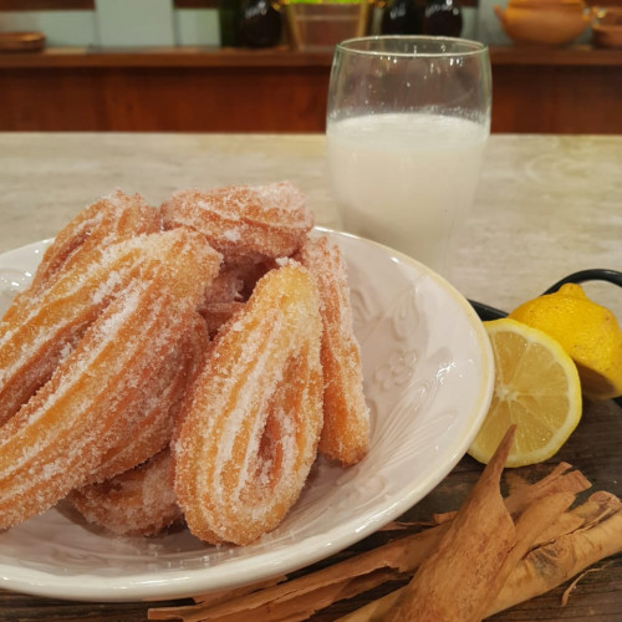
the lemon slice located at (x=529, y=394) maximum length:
2.2 inches.
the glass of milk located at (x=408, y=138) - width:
3.1 inches.
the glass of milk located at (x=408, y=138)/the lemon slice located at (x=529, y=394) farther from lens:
The glass of milk.
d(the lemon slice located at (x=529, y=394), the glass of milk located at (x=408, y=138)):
5.7 inches.
